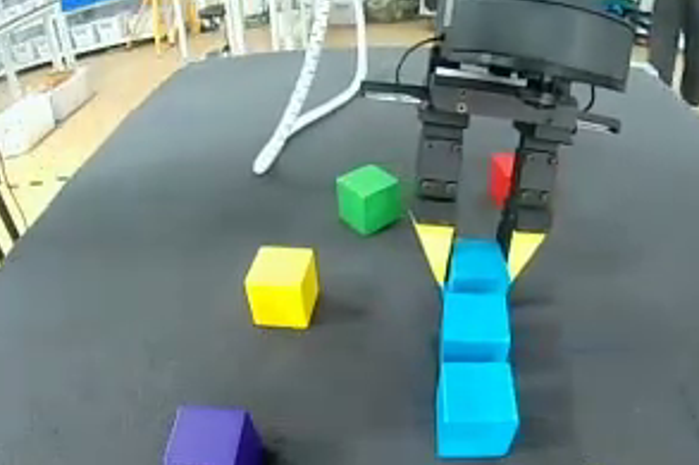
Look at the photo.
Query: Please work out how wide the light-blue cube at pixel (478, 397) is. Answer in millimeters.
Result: I'd put it at 31 mm.
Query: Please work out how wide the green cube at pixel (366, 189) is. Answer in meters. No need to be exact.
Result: About 0.04 m, judging by the image.
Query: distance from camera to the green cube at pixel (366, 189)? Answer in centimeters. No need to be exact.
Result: Estimated at 31 cm.
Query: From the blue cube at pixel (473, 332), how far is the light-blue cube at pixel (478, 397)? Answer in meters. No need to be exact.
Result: 0.04 m
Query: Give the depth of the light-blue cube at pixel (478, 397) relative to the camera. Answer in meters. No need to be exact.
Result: 0.20 m from the camera.
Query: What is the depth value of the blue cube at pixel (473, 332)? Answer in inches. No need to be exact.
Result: It's about 9 in away.
